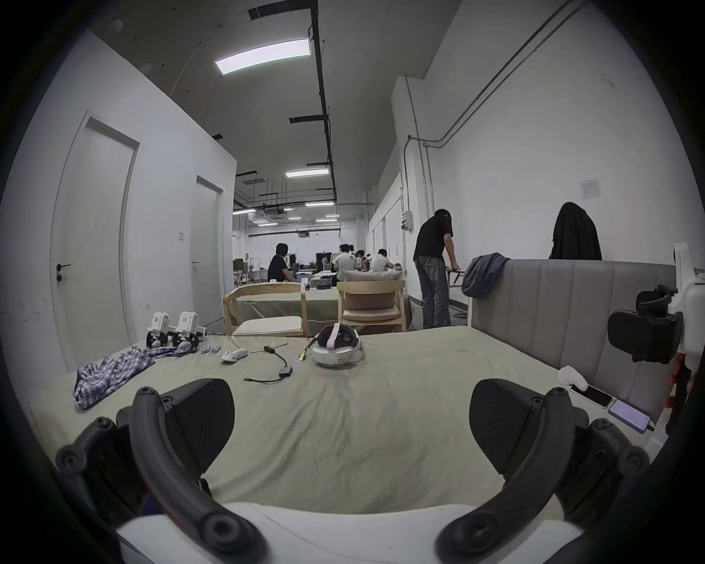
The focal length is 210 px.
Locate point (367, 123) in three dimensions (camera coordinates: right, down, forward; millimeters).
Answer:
(420, -4509, 4818)

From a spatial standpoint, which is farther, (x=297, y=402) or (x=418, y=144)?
(x=418, y=144)

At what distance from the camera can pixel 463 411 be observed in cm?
40.9

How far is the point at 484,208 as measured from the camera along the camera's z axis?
2486 millimetres

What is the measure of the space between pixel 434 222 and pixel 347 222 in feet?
16.95

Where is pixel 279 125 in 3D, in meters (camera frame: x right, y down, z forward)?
(-2.022, -4.398, 4.518)

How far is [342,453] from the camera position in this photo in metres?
0.32

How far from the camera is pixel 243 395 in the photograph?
500 millimetres

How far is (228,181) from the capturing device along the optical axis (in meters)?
3.17

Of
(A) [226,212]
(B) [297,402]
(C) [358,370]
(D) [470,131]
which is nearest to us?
(B) [297,402]

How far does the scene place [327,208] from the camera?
6.96m

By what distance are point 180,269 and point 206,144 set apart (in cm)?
199.4

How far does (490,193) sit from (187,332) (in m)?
3.40

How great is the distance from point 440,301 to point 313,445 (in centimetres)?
197.4

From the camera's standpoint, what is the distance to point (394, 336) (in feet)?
3.33

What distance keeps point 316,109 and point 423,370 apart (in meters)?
6.00

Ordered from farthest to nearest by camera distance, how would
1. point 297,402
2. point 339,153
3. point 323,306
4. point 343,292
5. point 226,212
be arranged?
1. point 339,153
2. point 226,212
3. point 323,306
4. point 343,292
5. point 297,402

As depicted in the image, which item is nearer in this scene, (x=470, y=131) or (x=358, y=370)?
(x=358, y=370)

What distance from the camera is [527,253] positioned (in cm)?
177.9

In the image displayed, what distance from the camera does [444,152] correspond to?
328.0 centimetres

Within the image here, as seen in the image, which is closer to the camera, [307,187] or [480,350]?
[480,350]

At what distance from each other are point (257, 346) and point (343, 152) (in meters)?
6.92

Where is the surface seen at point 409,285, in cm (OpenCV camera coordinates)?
(122.9, 5.2, 442.5)
